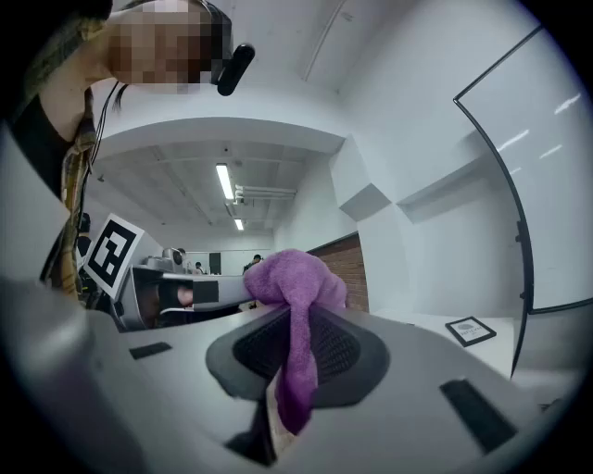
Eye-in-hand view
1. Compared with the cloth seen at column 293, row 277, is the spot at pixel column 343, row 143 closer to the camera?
no
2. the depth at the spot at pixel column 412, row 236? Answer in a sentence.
The z-distance from the camera to the spot at pixel column 412, row 236 is 0.80 m.
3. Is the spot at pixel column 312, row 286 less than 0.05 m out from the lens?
no
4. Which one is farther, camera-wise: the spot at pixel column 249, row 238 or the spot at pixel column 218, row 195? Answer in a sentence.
Of the spot at pixel column 249, row 238 and the spot at pixel column 218, row 195, the camera is farther from the spot at pixel column 249, row 238.
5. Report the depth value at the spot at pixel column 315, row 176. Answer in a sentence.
The spot at pixel column 315, row 176 appears at a camera distance of 2.09 m.
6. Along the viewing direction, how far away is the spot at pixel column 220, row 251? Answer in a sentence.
The spot at pixel column 220, row 251 appears at a camera distance of 4.87 m.
